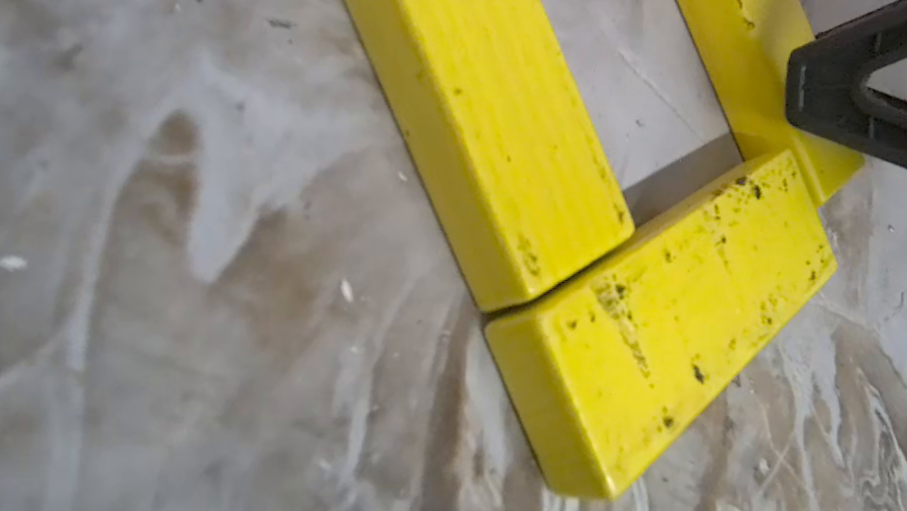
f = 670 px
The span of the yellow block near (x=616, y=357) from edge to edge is 3.0 cm.
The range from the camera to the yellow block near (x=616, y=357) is 10.5 cm.
